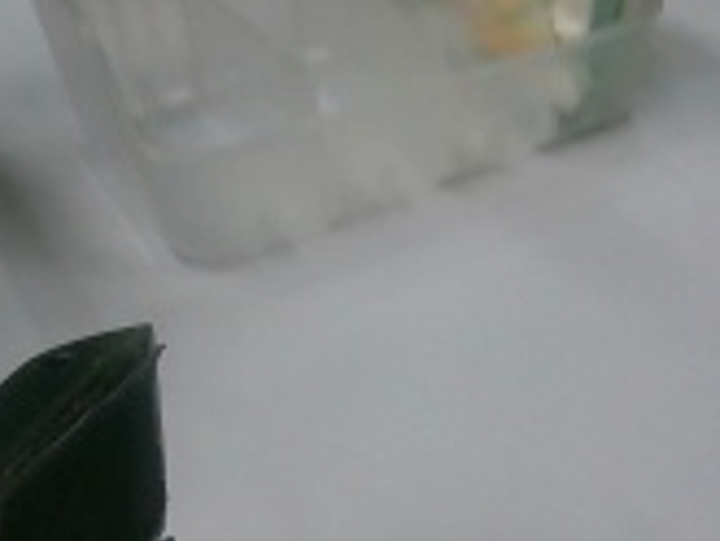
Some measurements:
1. what is distance of the point at (63, 482) to the camera
In inches, please. Reply in plain English.
It's 3.0in away.
2. Which is closer to where the photo was taken from, the point at (85, 115) or the point at (316, 154)? Reply in plain English.
It's the point at (316, 154).
3. Could you check if the point at (377, 469) is closer to the camera than 6in?
no
